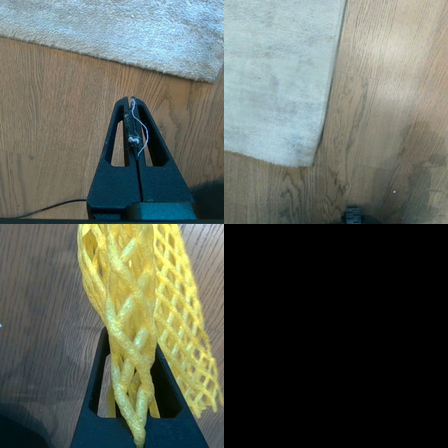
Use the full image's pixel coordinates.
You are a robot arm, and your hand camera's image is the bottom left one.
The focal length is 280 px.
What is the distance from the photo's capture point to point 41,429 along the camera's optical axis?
547mm

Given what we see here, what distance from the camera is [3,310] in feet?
1.402

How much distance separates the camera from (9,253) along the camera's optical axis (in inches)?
15.19

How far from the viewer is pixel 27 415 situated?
1.735 ft

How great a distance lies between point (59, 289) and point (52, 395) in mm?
205

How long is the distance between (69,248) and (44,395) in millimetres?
266

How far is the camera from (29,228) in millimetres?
370

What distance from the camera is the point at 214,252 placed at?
0.385 metres

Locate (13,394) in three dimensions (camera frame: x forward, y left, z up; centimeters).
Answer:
(50.5, 18.1, -10.7)

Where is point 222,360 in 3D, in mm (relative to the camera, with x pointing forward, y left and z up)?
(466, -180, -40)

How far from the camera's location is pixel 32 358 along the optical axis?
0.468 meters

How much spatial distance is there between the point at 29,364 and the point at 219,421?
366 mm

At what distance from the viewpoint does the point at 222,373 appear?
1.571 ft

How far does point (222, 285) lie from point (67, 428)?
377 mm

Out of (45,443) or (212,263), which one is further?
(45,443)
